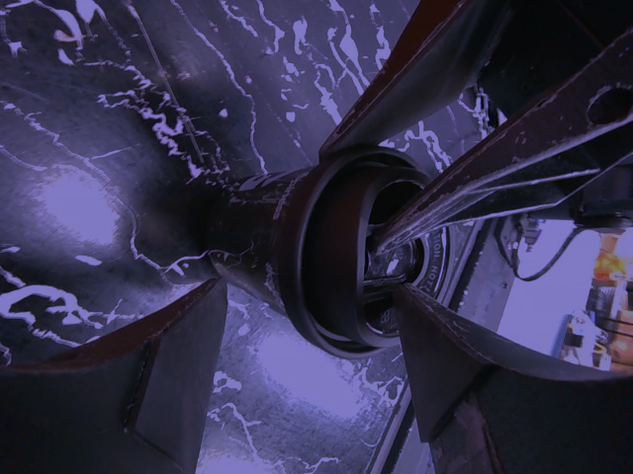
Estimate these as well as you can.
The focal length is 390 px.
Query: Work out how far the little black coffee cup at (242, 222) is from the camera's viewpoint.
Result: 16.8 cm.
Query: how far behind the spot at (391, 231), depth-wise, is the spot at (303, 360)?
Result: 13.8 cm.
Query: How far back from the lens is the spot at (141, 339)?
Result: 8.4 cm.
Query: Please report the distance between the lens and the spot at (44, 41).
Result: 15.4 cm.
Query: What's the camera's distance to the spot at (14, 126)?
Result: 14.9 cm.
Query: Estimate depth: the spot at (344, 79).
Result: 27.8 cm.
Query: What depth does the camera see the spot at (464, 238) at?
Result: 43.6 cm.
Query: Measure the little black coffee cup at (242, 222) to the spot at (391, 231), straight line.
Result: 6.8 cm.
